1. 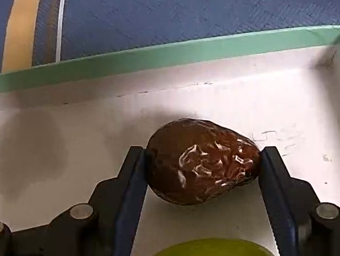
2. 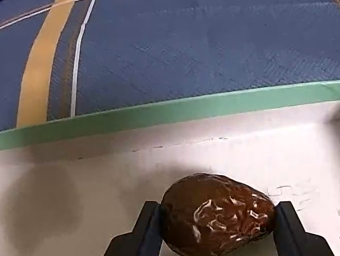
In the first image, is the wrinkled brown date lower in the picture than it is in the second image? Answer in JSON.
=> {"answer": "no"}
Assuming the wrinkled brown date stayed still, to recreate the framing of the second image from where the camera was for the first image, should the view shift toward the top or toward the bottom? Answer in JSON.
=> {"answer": "toward the top"}
